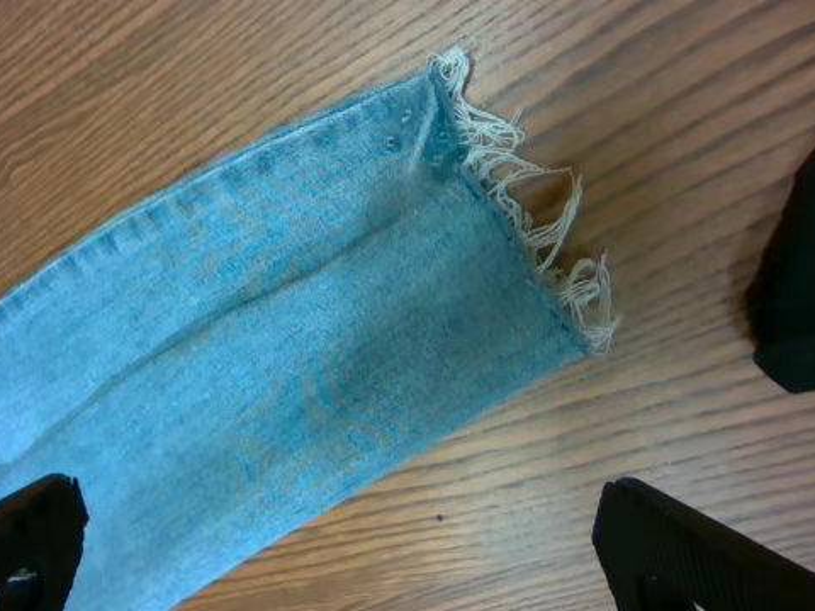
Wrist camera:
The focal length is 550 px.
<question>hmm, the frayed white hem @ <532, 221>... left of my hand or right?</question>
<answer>Right</answer>
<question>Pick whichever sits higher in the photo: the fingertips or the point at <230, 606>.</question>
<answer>The fingertips</answer>
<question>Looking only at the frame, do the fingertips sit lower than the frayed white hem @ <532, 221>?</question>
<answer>Yes</answer>
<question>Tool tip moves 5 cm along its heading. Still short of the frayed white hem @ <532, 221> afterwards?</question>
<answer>Yes</answer>
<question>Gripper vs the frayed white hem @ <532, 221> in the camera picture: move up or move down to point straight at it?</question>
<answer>Up</answer>
